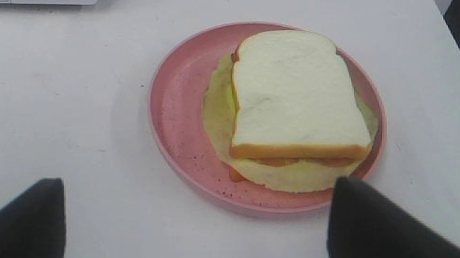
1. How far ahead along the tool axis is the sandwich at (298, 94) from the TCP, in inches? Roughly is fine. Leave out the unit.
10
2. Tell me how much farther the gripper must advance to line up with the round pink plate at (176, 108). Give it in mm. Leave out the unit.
306
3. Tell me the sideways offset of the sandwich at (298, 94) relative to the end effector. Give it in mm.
88 to the right
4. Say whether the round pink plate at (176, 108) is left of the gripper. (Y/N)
Y
